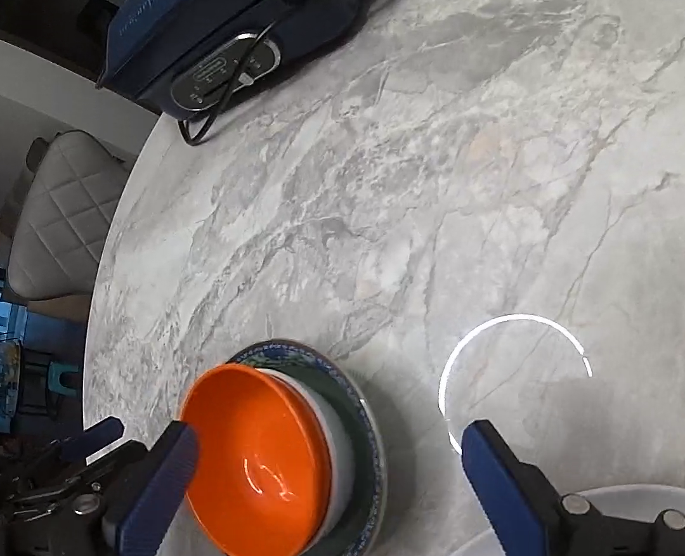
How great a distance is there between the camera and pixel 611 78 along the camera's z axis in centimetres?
19.2

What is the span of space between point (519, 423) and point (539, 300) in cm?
6.6

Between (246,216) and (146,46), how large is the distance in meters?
0.22

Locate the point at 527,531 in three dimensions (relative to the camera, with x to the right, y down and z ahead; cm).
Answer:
(4.3, 5.6, 6.8)

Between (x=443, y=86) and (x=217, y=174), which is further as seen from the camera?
(x=217, y=174)

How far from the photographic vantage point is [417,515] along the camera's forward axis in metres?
0.19

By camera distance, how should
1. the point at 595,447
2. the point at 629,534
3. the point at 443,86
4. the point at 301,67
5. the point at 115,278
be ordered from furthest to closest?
1. the point at 115,278
2. the point at 301,67
3. the point at 443,86
4. the point at 595,447
5. the point at 629,534

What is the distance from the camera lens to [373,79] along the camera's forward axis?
12.22 inches

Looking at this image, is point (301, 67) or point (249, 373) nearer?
point (249, 373)

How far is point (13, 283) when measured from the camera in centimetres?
71.1

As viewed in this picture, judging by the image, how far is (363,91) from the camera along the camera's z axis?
0.31m

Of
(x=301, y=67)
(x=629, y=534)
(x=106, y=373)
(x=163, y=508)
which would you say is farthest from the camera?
(x=106, y=373)

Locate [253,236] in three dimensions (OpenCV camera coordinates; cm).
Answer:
(-7.8, -3.7, 33.4)

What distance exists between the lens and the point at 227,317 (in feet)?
1.07

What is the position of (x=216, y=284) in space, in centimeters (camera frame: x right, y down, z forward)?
(-11.6, 0.5, 34.6)

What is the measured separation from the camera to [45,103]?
137.1cm

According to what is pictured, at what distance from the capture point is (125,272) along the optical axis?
1.571 ft

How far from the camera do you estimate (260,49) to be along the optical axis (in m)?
0.33

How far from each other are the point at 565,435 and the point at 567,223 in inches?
4.51

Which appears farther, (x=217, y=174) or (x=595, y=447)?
(x=217, y=174)

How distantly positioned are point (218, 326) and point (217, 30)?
28.6cm

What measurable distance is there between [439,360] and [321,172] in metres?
0.18

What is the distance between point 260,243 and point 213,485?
0.649ft
